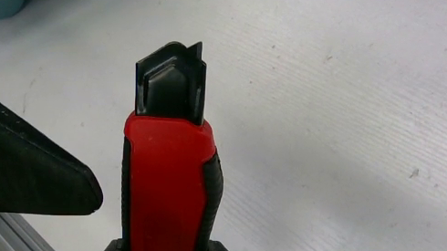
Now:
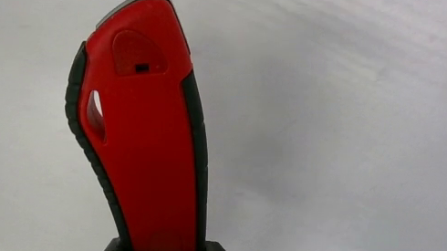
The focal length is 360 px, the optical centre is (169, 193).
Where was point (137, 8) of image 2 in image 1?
moved
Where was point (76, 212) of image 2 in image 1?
[325, 213]
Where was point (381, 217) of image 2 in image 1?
out of view
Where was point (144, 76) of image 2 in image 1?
moved
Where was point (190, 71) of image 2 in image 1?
moved
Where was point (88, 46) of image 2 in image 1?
moved
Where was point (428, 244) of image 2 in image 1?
out of view
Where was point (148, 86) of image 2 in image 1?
moved
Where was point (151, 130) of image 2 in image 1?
moved
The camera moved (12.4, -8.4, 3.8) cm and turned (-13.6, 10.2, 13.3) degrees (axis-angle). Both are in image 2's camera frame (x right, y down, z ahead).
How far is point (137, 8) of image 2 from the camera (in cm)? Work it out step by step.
Match in image 1: it moved, so can't triangulate
Depth by eye ≈ 9.0 cm
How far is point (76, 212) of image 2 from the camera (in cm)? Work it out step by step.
Match in image 1: (325, 213)
Lens distortion: small
Corrected for the turn = (325, 213) rotated by (13.6, -10.2, -13.3) degrees = (247, 100)
Parallax in x = 247 − 76 = 171 px
Pixels from centre = 247 − 169 = 78 px
Depth = (focal length × move right − pixels from centre × move ahead) ÷ parallax = (360 × 12.4 − 78 × 3.8) ÷ 171 = (4464 − 296.4) ÷ 171 = 4167.6 ÷ 171 = 24.4 cm
